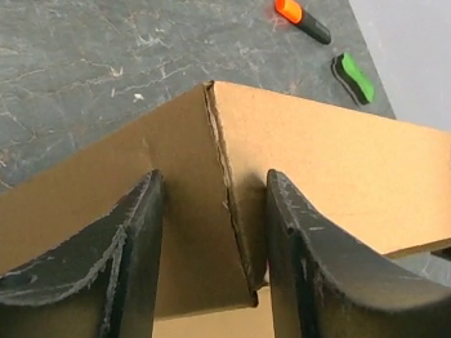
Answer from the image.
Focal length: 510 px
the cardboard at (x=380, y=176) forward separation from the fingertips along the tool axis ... 1.5 in
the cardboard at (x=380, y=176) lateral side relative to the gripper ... right
